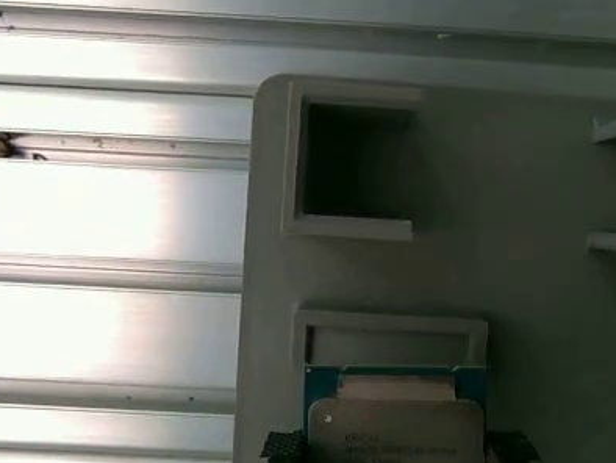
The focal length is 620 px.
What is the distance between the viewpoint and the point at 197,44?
0.198 m

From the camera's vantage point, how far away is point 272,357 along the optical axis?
0.195 meters

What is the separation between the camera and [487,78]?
193 millimetres

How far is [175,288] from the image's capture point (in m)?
0.204

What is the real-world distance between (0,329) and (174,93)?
0.310ft

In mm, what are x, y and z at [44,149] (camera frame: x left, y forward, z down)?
(85, 205, -27)

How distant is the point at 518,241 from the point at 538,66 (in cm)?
5.7

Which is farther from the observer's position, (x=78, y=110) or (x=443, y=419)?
(x=78, y=110)

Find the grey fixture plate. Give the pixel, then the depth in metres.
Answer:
(577, 304), 0.190 metres

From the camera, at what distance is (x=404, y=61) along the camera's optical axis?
7.67 inches

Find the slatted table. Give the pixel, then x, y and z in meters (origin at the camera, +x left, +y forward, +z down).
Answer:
[77,211], at (0.073, 0.203, -0.006)

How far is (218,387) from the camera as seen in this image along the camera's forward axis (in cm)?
20.4

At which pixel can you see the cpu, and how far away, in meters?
[394, 448], 0.143 meters

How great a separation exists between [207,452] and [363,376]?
8.2 centimetres

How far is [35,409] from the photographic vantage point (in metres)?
0.209

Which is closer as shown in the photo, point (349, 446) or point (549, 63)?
point (349, 446)

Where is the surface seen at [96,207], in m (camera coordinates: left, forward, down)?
(0.067, 0.203, -0.008)

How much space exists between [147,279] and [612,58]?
16.7 centimetres

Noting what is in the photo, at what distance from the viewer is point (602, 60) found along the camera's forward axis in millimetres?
192
